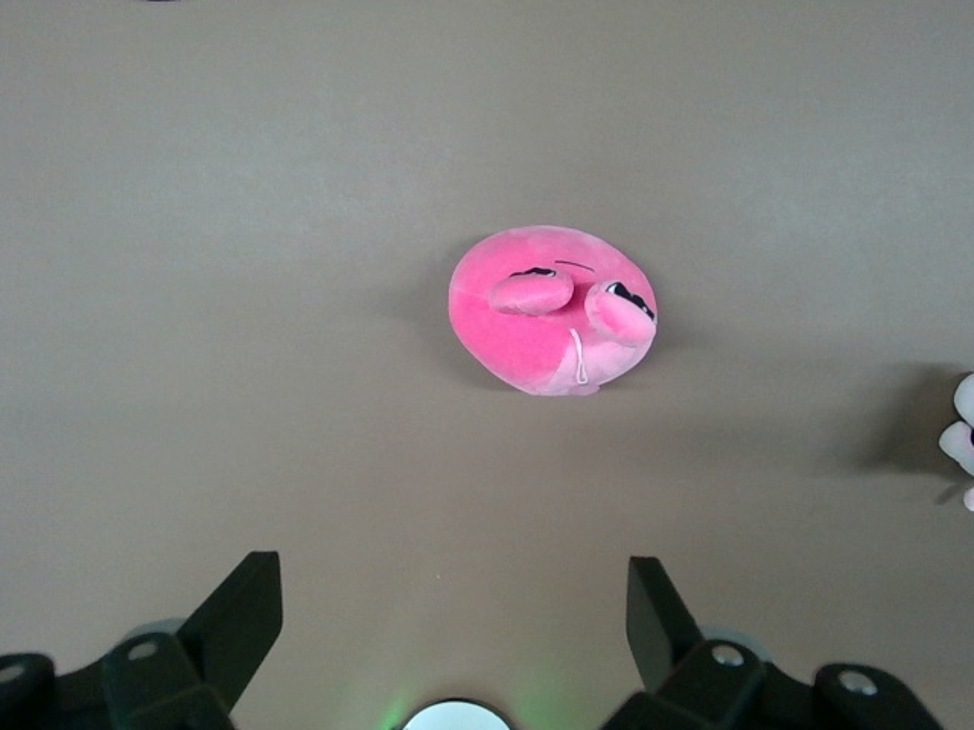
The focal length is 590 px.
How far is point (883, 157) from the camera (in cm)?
55.1
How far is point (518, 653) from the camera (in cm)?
66.4
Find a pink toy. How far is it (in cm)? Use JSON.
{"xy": [553, 307], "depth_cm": 42.8}
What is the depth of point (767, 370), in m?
0.593
